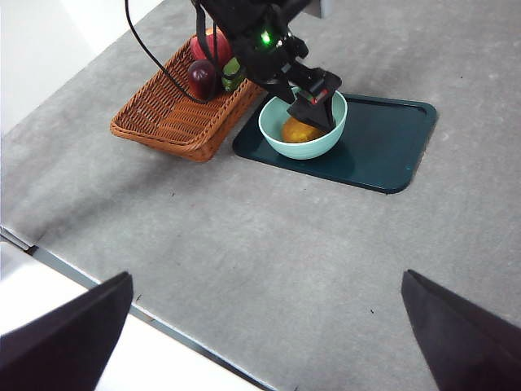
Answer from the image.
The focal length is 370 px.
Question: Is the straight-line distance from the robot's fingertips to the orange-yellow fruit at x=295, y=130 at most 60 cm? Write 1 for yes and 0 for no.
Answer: 1

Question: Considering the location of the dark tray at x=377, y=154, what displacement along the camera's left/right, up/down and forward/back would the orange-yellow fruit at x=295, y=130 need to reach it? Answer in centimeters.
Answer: 10.8 cm to the right, 3.3 cm down, 0.5 cm back

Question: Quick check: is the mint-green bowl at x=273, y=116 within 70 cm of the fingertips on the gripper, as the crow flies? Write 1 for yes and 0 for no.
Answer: 1

